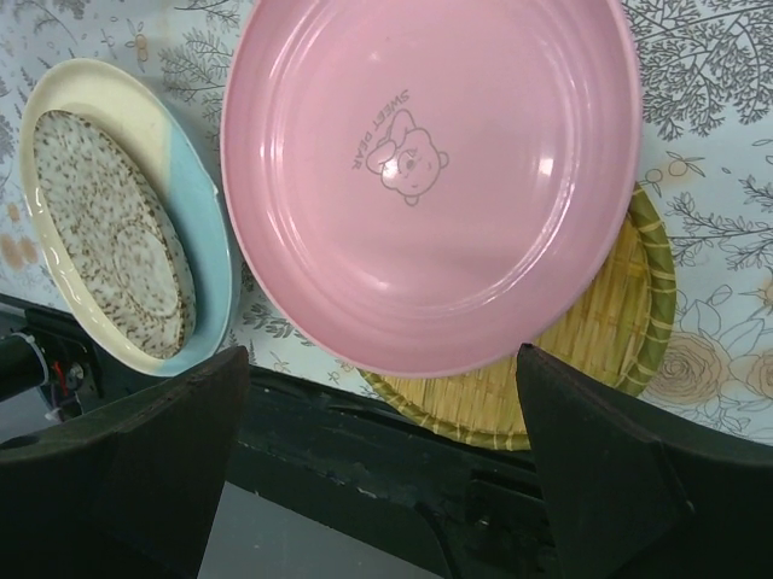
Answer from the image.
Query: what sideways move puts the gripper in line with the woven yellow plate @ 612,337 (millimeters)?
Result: Right: 104 mm.
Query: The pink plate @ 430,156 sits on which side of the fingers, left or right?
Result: Right.
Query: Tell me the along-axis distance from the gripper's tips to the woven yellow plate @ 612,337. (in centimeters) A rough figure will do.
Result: Approximately 4 cm.
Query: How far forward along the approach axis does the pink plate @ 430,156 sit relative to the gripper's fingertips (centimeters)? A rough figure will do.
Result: Approximately 10 cm.
